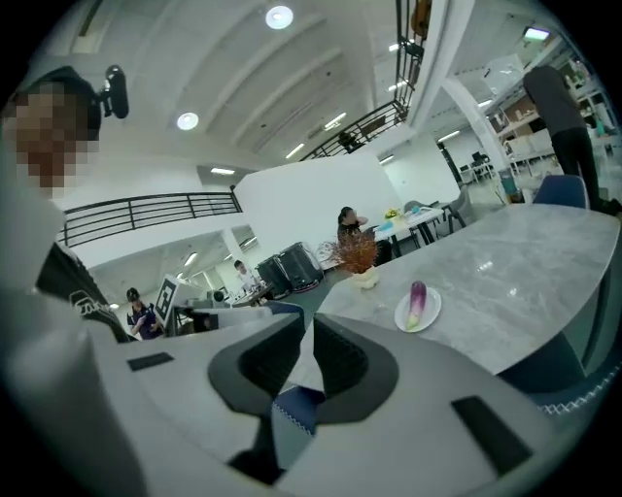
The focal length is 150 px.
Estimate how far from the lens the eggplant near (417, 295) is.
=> ~13.4in
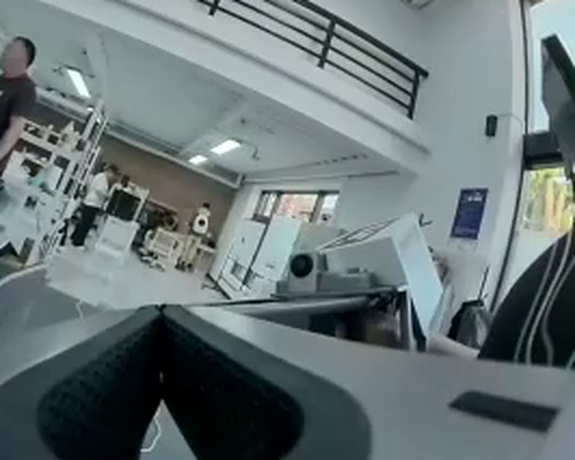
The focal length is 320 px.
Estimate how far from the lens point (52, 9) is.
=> ~79.3in
